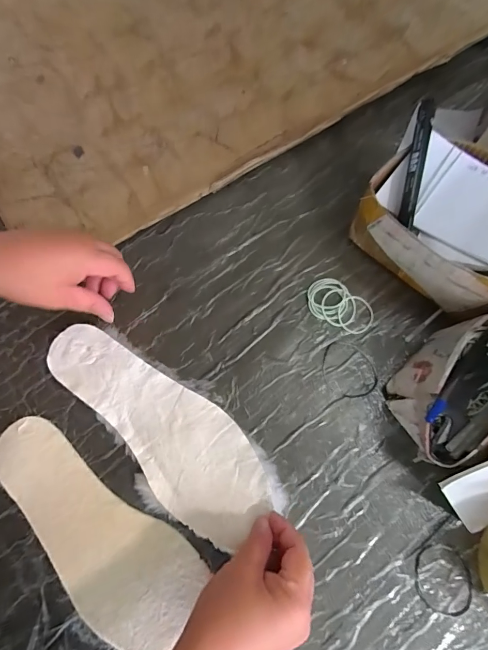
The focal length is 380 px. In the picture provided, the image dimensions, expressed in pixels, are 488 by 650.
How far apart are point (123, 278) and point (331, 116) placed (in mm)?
333

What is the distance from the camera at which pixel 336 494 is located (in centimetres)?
36.4

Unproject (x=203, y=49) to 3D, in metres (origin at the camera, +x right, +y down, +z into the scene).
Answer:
(-0.056, -0.384, 0.525)

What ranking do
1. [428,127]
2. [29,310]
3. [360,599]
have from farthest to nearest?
1. [29,310]
2. [428,127]
3. [360,599]

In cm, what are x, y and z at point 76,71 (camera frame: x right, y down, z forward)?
(-23.4, -35.4, 52.5)

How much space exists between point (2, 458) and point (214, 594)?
9.65 inches

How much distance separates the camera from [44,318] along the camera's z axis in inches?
16.82

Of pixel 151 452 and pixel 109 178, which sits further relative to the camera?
pixel 109 178

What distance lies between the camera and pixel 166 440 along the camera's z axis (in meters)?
0.365

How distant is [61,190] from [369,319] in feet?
1.325

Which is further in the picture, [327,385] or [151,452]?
[327,385]

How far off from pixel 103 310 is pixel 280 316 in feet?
0.617

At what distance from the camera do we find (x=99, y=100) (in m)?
0.509

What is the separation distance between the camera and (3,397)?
397 mm

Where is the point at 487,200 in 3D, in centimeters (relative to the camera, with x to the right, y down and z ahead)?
(23.8, -12.2, 36.8)

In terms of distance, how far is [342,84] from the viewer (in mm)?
499

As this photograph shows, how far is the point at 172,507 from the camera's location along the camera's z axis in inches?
13.62

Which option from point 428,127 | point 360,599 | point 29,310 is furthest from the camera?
point 29,310

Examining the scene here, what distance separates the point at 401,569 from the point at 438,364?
187mm

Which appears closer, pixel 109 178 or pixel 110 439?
pixel 110 439

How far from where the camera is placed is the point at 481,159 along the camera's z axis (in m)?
0.386

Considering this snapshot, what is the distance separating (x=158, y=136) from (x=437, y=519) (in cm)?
53.2

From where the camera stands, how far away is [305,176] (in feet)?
1.598
